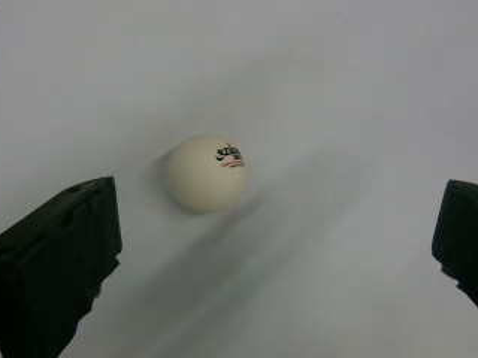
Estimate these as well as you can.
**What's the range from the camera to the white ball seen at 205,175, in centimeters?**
14.8 centimeters

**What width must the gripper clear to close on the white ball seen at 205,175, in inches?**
1.6 inches

